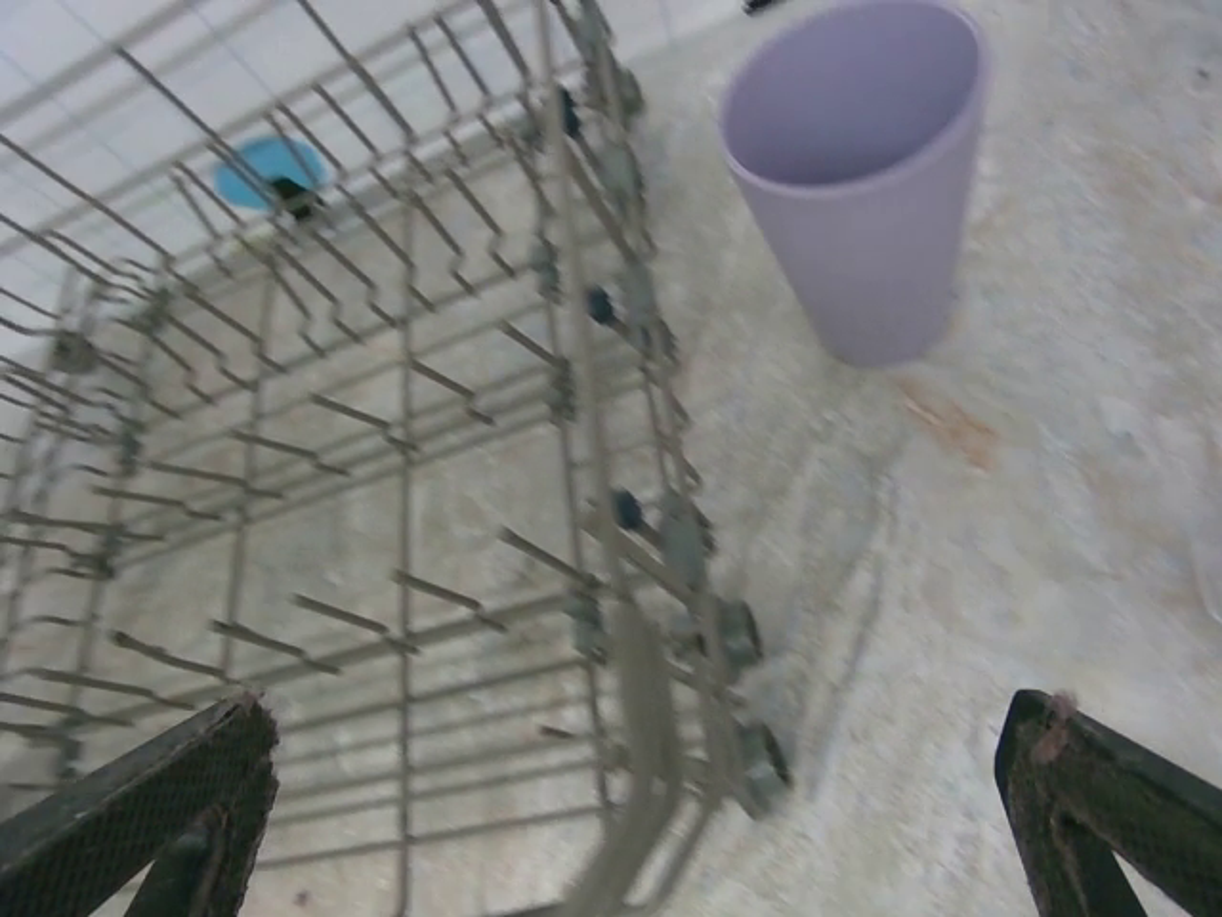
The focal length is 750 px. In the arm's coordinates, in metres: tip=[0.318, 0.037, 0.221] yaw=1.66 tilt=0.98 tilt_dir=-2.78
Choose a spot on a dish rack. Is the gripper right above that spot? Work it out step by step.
Dish rack: pixel (346, 463)
Spot straight below the gripper: (856, 799)
Error right in the image ~ -0.266 m
Error up in the image ~ 0.186 m
Image right, in the arm's axes = (cos(yaw), sin(yaw)) = (cos(1.66), sin(1.66)) = (-0.089, 0.996)
Image up, in the arm's axes = (-sin(yaw), cos(yaw)) = (-0.996, -0.089)
Move = error right * image right + error up * image up = -0.266 * (-0.089, 0.996) + 0.186 * (-0.996, -0.089) = (-0.162, -0.281) m
Target = tip + move = (0.318, 0.037) + (-0.162, -0.281) = (0.156, -0.244) m
Distance to move = sqrt((-0.162)**2 + (-0.281)**2) = 0.324 m
Lined up (within 0.02 m)? 0.324 >= 0.02, so no
